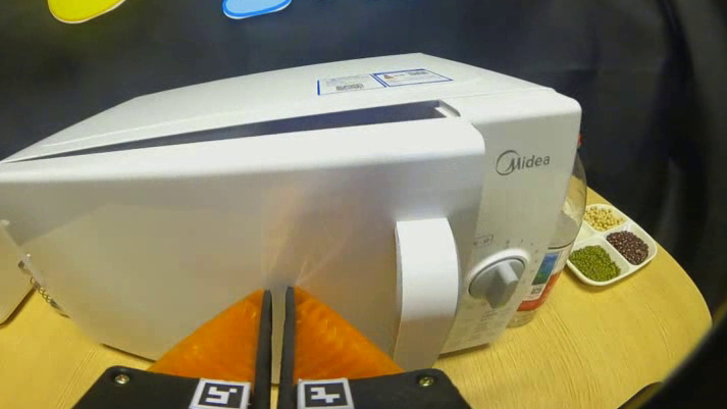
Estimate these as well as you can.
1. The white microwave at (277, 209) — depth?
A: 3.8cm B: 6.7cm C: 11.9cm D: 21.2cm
C
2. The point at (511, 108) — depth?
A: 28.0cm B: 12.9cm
B
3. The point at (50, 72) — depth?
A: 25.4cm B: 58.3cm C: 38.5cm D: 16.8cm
C
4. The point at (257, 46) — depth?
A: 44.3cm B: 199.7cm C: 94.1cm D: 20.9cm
A
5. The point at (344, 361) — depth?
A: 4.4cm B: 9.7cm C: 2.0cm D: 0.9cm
B
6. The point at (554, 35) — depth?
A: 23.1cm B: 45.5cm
B
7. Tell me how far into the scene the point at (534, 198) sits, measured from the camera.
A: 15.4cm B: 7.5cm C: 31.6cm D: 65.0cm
A
